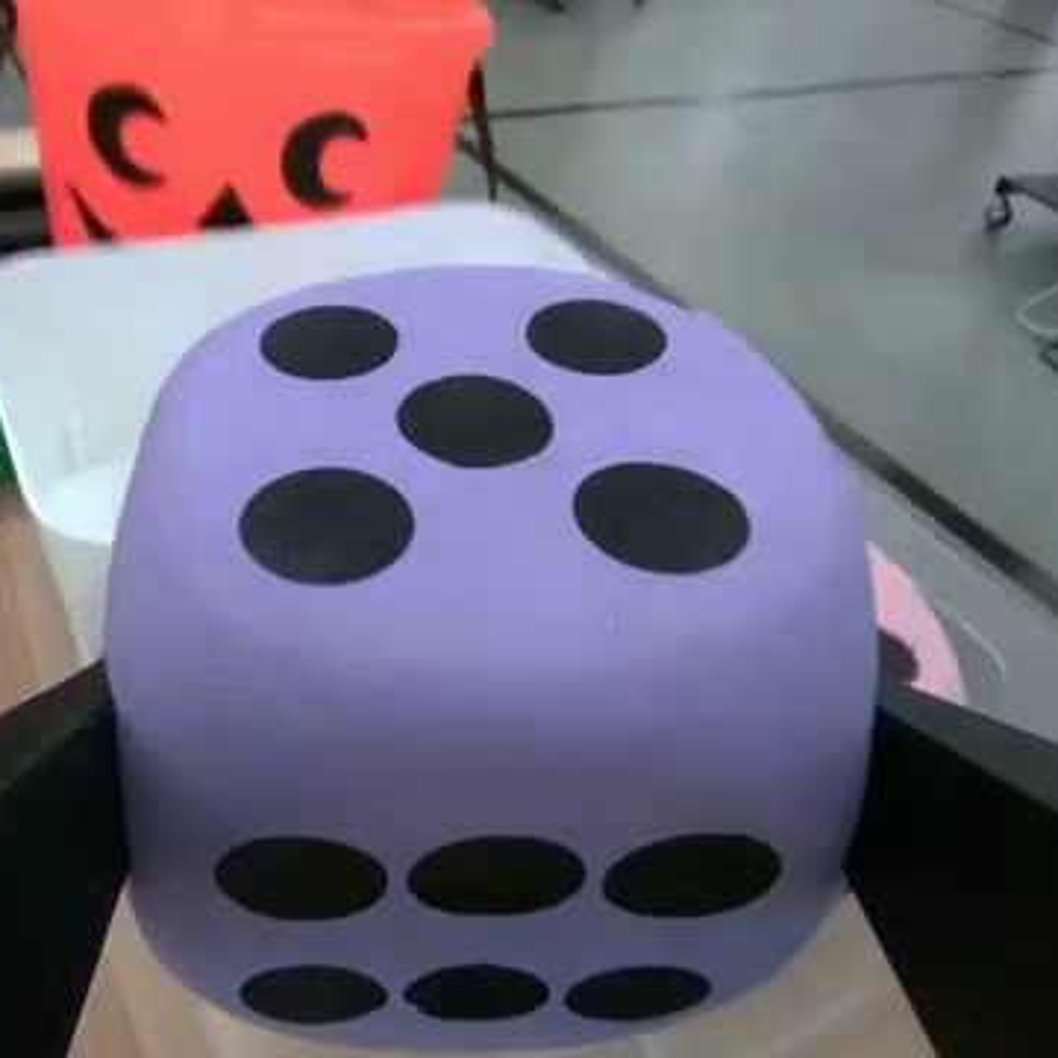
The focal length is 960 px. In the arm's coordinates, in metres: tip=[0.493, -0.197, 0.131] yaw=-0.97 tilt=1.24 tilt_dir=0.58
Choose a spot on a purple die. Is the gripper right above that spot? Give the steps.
Purple die: pixel (480, 636)
Where the gripper would land: (488, 695)
Error right in the picture ~ -0.006 m
Error up in the picture ~ -0.015 m (measured in the arm's xy plane; from this camera angle, the point appears above the landing spot)
Picture right, in the arm's axes = (cos(yaw), sin(yaw)) = (cos(-0.97), sin(-0.97)) = (0.565, -0.825)
Picture up, in the arm's axes = (-sin(yaw), cos(yaw)) = (0.825, 0.565)
Move = error right * picture right + error up * picture up = -0.006 * (0.565, -0.825) + (-0.015) * (0.825, 0.565) = (-0.016, -0.004) m
Target = tip + move = (0.493, -0.197) + (-0.016, -0.004) = (0.477, -0.201) m
Length of the move = sqrt((-0.016)**2 + (-0.004)**2) = 0.016 m
Lined up (within 0.02 m)? 0.016 < 0.02, so yes
